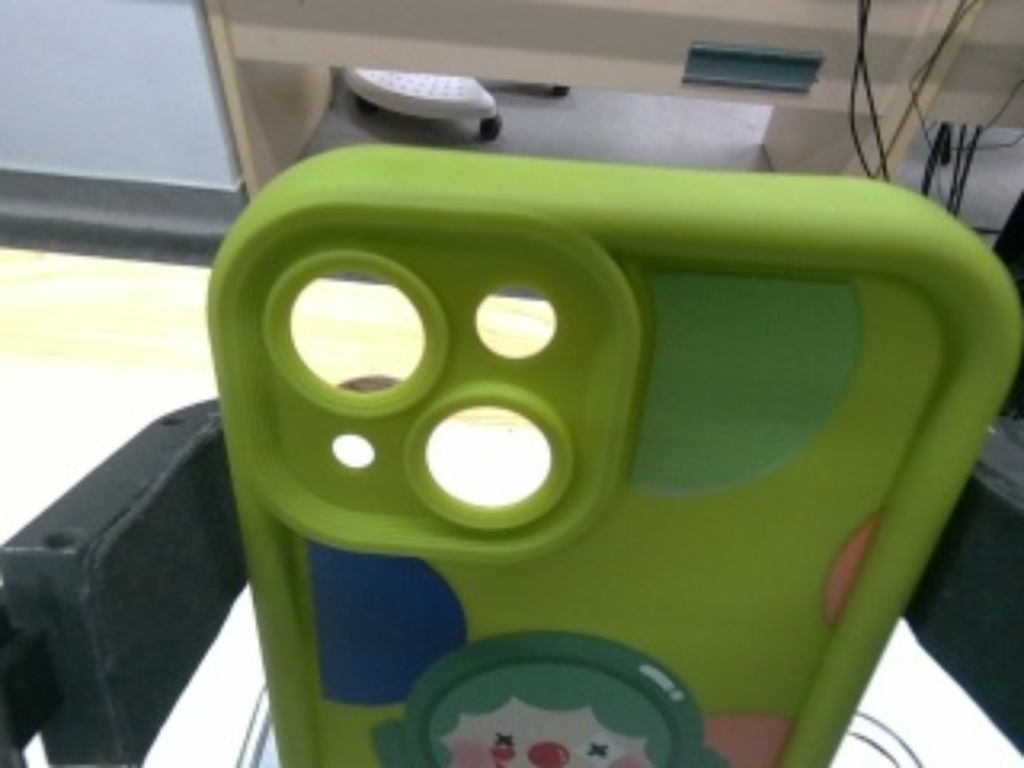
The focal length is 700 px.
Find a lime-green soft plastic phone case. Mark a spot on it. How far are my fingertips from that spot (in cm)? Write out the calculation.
Where the fingertips would meet: pixel (543, 423), depth: about 11.2 cm
Lime-green soft plastic phone case: pixel (628, 616), depth: about 7.1 cm
Ahead = object depth - fingertip depth = 7.1 - 11.2 = -4.1 cm
Right of the fingertips: about 0.6 cm
Down from the fingertips: about 1.7 cm
Straight-line distance = sqrt(ahead^2 + right^2 + down^2) = sqrt((-4.1)^2 + 0.6^2 + 1.7^2) = 4.5 cm
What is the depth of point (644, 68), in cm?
116.6
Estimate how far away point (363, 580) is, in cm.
7.1
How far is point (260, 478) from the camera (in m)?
0.064
